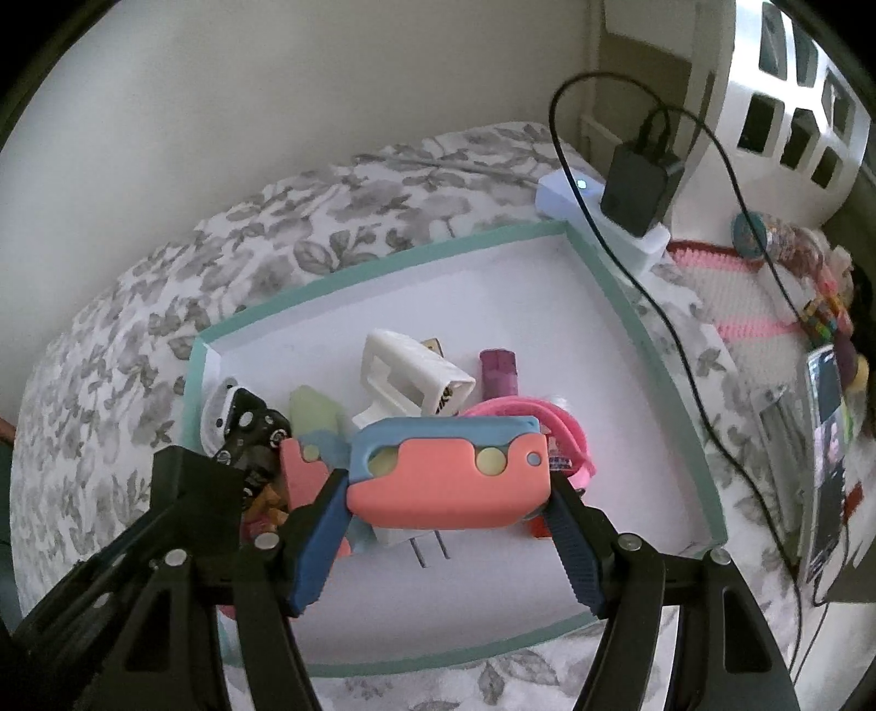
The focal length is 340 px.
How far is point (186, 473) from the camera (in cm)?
10.3
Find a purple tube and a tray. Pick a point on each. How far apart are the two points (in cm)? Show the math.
Purple tube: pixel (497, 363), depth ≈ 18.8 cm
Tray: pixel (530, 290), depth ≈ 22.0 cm
Difference in the image plane ≈ 6.1 cm
Depth difference = 22.0 − 18.8 = 3.2 cm
Straight-line distance = √(difference in the image plane² + depth difference²) = √(6.1² + 3.2²) = 6.9 cm
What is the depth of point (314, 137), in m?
0.335
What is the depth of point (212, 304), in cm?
25.8
